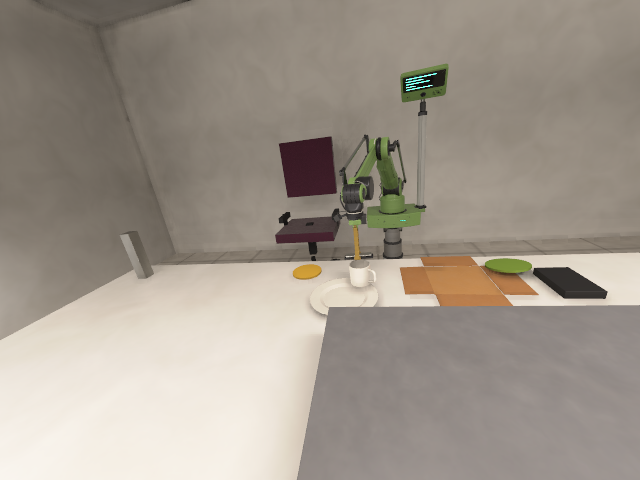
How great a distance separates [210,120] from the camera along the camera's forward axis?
3306 millimetres

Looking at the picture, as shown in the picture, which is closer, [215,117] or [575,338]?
[575,338]

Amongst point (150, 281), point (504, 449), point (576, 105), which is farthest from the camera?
point (576, 105)

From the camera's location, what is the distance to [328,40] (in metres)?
2.743

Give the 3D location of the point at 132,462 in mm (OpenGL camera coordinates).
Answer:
(-408, -485, -532)

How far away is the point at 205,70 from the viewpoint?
10.146ft

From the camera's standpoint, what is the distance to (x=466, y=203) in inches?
121.42

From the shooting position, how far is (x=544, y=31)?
2.394m

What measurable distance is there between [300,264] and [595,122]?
11.522 ft

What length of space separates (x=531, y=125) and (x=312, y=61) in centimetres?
254.6

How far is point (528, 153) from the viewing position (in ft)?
9.104

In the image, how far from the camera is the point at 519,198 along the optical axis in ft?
9.692

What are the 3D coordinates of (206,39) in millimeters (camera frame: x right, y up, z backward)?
(-1377, 2432, -2965)

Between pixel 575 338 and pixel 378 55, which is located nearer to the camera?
pixel 575 338

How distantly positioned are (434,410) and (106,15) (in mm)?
4764

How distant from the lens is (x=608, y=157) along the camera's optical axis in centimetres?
265.4

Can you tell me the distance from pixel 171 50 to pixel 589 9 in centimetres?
446.9

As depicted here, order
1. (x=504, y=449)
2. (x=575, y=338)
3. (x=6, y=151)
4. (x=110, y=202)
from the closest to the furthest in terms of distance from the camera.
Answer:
1. (x=504, y=449)
2. (x=575, y=338)
3. (x=6, y=151)
4. (x=110, y=202)

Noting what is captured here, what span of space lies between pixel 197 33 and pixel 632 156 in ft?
16.719

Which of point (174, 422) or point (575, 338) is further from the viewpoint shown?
point (174, 422)

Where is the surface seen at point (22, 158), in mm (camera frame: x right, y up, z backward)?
(-2940, 806, -2416)

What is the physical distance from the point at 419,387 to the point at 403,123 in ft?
10.106

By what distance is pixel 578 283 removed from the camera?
87.9cm
